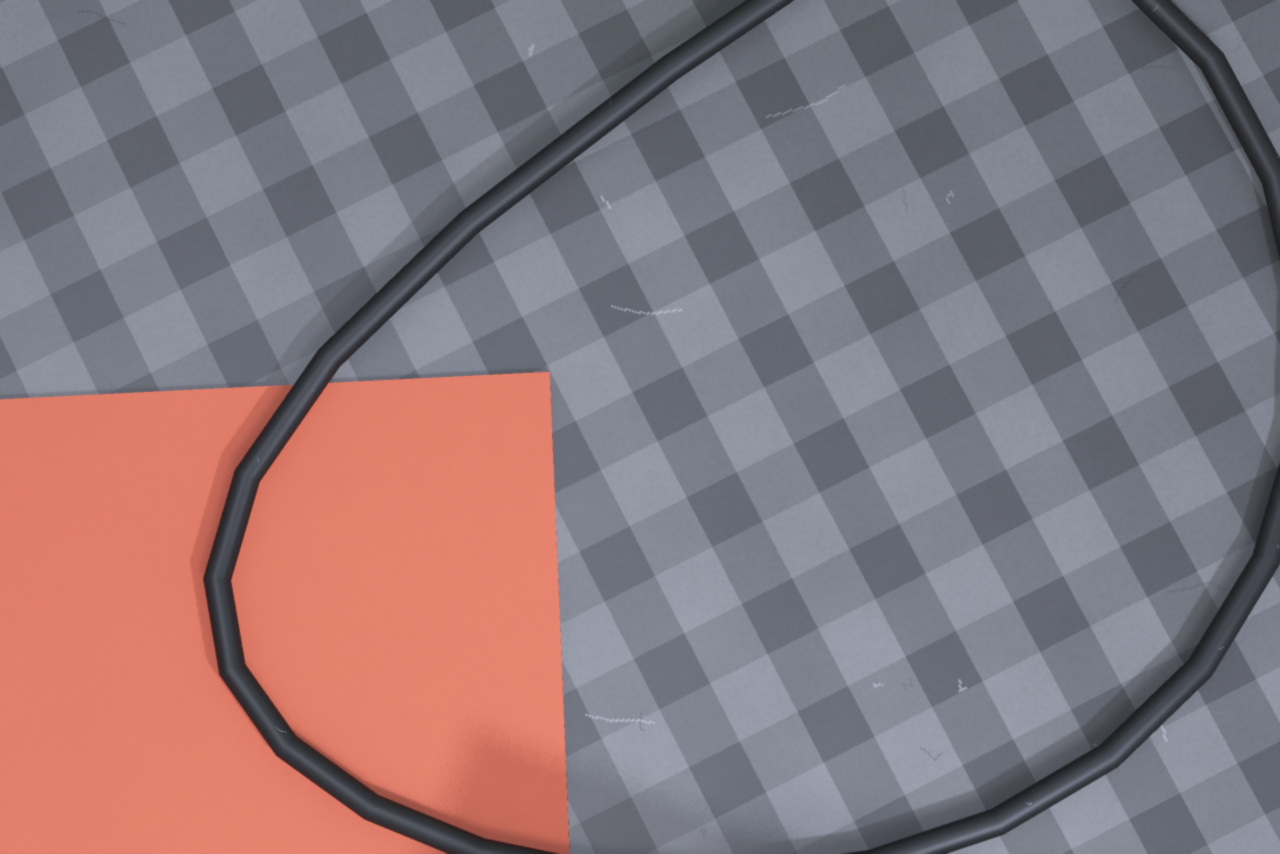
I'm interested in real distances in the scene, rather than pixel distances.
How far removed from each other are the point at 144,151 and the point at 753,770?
15.2 centimetres

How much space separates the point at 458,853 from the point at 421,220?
11.1cm

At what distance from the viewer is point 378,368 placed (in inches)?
21.22

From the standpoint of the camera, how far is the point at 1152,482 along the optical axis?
53.2 cm

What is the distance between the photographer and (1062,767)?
0.519 meters

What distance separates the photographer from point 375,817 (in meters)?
0.520

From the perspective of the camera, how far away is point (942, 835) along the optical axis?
0.516 metres

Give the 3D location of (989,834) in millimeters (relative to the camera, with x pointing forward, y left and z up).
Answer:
(517, -58, -68)

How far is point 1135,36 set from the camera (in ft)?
1.792

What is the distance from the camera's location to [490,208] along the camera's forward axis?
0.538 m

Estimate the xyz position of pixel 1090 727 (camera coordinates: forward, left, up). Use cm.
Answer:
(52.5, -7.6, -5.1)

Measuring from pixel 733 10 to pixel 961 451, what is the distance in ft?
0.285

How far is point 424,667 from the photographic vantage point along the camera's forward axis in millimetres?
528

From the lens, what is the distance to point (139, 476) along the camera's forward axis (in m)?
0.535

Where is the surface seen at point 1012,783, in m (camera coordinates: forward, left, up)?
(0.523, -0.063, -0.060)

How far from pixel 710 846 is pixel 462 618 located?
0.188ft

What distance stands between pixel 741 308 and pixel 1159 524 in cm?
8.1

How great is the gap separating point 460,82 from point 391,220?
2.8 cm
